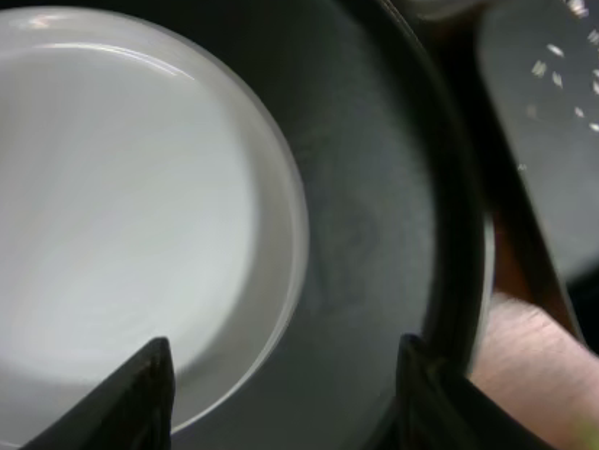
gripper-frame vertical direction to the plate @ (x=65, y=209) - down
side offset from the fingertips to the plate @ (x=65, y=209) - left: 0.096 metres
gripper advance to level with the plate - 0.109 metres
